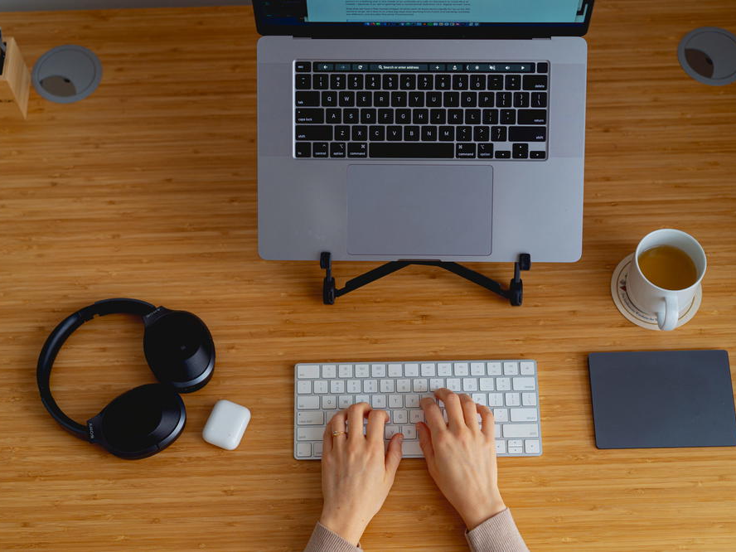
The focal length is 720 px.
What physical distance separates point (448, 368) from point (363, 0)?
1.68 feet

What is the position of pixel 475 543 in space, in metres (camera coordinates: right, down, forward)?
(0.14, 0.34, 0.92)

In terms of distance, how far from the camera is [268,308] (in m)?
1.06

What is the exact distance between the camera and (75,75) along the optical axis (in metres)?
1.16

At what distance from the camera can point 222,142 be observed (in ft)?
3.70

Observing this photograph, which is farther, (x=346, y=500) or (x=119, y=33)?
(x=119, y=33)

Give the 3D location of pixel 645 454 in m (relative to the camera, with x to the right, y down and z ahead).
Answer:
(0.38, 0.24, 0.98)

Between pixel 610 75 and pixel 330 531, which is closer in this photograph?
pixel 330 531

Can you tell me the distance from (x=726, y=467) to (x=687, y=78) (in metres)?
0.60

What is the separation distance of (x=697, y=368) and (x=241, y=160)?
29.1 inches

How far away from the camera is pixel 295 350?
3.41 ft

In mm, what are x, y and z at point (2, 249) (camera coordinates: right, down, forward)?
(-554, -40, 1085)

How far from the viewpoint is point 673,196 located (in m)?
1.10

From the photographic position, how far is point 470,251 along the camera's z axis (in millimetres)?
1007

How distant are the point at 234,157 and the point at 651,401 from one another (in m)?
0.71

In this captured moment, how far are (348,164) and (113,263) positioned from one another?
0.39 metres

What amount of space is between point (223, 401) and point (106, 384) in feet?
0.58

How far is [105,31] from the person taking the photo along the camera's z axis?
3.85 ft

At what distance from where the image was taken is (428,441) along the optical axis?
97 cm

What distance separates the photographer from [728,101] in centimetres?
113
